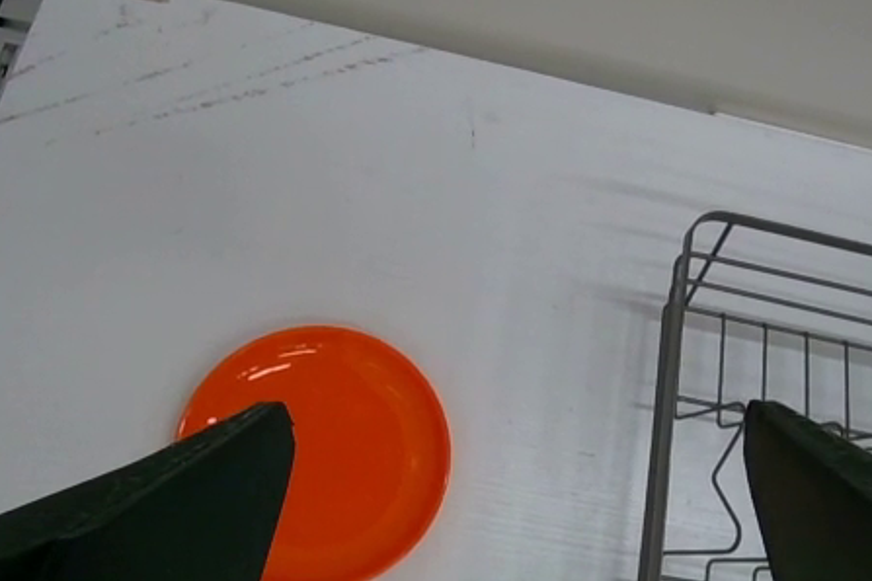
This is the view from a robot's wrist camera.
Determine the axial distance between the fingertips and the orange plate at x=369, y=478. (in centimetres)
13.3

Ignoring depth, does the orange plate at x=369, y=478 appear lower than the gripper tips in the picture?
yes

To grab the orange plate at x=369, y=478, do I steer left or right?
left

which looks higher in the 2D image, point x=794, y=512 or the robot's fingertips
the robot's fingertips

